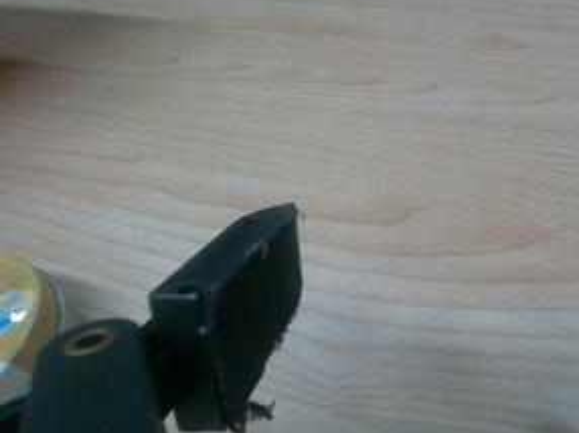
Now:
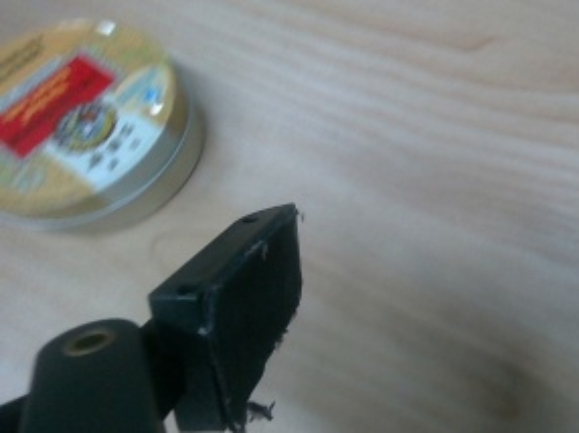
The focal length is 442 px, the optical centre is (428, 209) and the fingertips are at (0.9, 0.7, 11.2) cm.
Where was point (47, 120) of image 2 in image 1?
out of view
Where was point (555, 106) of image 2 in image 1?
[490, 267]
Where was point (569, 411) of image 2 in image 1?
out of view
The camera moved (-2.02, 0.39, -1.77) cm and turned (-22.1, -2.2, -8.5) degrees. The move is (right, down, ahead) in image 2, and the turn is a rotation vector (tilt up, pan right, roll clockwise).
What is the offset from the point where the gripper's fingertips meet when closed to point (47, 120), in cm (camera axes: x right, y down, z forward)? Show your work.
In image 1: out of view, so can't triangulate
Estimated depth ≈ 13.3 cm
Right of the camera = (x - centre x) * depth / focal length = (47 - 428) * 13.3 / 442 = -11.5 cm
Down from the camera = (y - centre y) * depth / focal length = (120 - 209) * 13.3 / 442 = -2.7 cm
From the fingertips = (right, down, depth) - fingertips = (-11.5, -2.7, 13.3) - (0.9, 0.7, 11.2) = (-12.4, -3.4, 2.1) cm
Would closing now pinch that exact spot? no
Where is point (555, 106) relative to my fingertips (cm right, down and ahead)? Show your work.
In image 1: (490, 267)
Lens distortion: small
With the camera's turn undone = (490, 267) rotated by (22.1, 2.2, 8.5) degrees = (512, 104)
Disparity in x = 512 - 555 = -43 px
Pixels from centre = 512 - 428 = 84 px
Depth = (focal length * move right - pixels from centre * move ahead) / disparity = (442 * (-2.02) - 84 * (-1.77)) / (-43) = (-892.84 - (-148.68)) / (-43) = -744.16 / (-43) = 17.3 cm
Right of the camera = (x - centre x) * depth / focal length = (555 - 428) * 17.3 / 442 = 5.0 cm
Down from the camera = (y - centre y) * depth / focal length = (106 - 209) * 17.3 / 442 = -4.0 cm
From the fingertips = (right, down, depth) - fingertips = (5.0, -4.0, 17.3) - (0.9, 0.7, 11.2) = (4.1, -4.7, 6.1) cm
Would closing now pinch that exact spot? no
